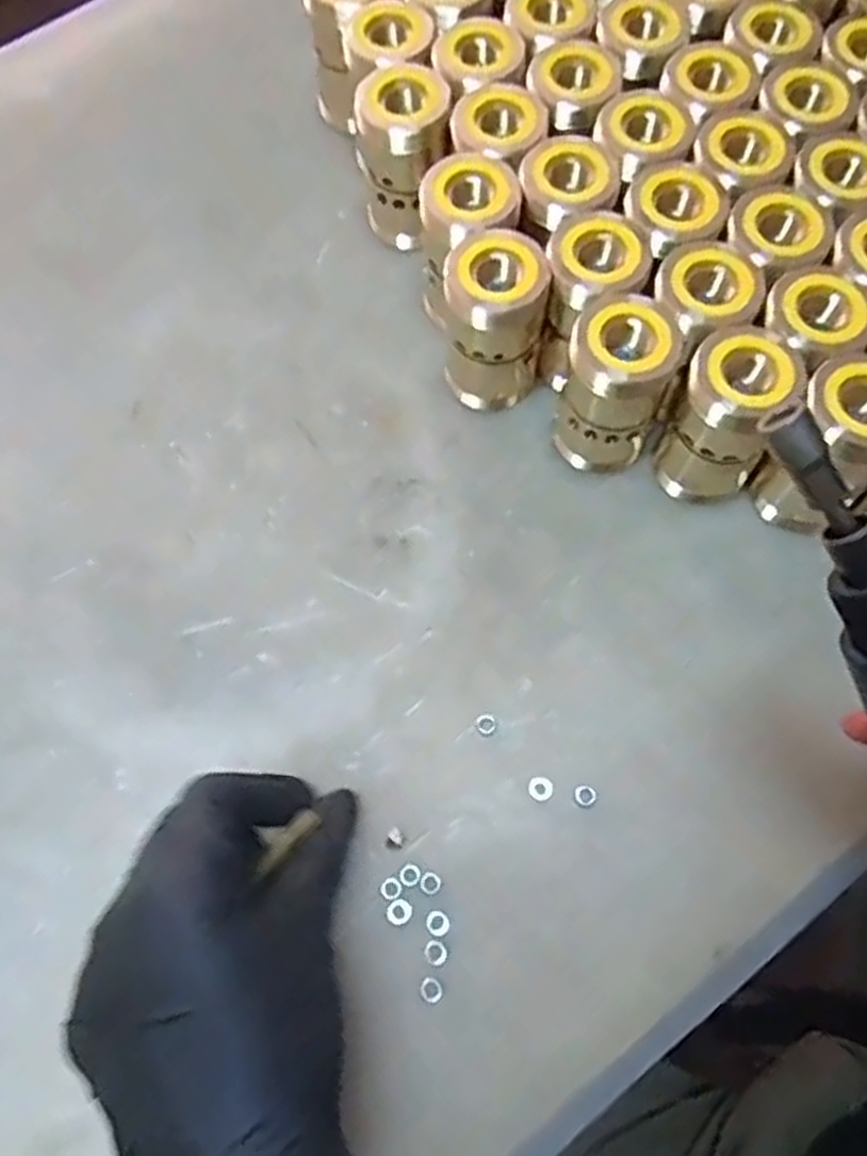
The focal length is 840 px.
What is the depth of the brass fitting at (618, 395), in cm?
34.8
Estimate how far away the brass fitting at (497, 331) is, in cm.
36.0
